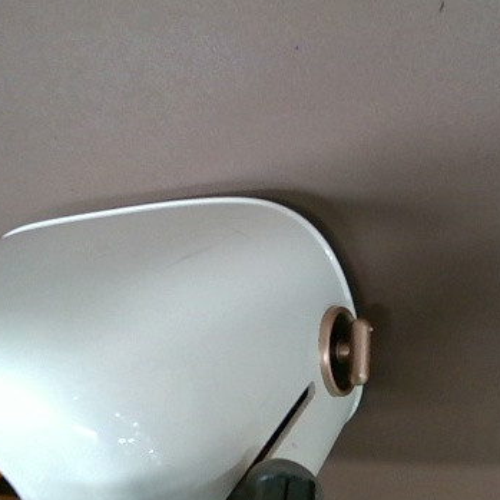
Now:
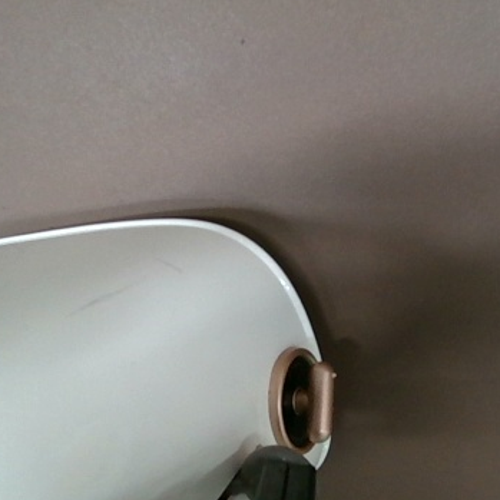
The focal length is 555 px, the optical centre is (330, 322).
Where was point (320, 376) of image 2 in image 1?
[359, 329]
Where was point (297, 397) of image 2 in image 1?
[339, 348]
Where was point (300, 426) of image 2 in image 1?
[342, 371]
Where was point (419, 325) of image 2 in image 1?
[440, 290]
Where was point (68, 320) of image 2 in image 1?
[167, 273]
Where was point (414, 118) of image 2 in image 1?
[441, 113]
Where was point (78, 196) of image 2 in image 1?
[142, 179]
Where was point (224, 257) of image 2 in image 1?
[279, 229]
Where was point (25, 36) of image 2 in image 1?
[104, 40]
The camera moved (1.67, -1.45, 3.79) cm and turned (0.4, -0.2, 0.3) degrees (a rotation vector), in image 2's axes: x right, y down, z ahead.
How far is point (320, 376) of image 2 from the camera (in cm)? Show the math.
In image 1: (359, 329)
Lens distortion: small
Without the rotation = (359, 329) rotated by (-0.4, 0.2, -0.3) degrees = (361, 333)
Parallax in y = 333 − 376 = -43 px
Pixels from centre = 333 − 322 = 11 px
Depth = (focal length × move down − pixels from centre × move ahead) ÷ parallax = (555 × (-1.45) − 11 × 3.79) ÷ (-43) = (-804.75 − 41.69) ÷ (-43) = -846.44 ÷ (-43) = 19.7 cm
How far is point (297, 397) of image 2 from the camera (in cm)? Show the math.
In image 1: (339, 348)
Lens distortion: small
Without the rotation = (339, 348) rotated by (-0.4, 0.2, -0.3) degrees = (341, 352)
Parallax in y = 352 − 397 = -45 px
Pixels from centre = 352 − 322 = 30 px
Depth = (focal length × move down − pixels from centre × move ahead) ÷ parallax = (555 × (-1.45) − 30 × 3.79) ÷ (-45) = (-804.75 − 113.7) ÷ (-45) = -918.45 ÷ (-45) = 20.4 cm
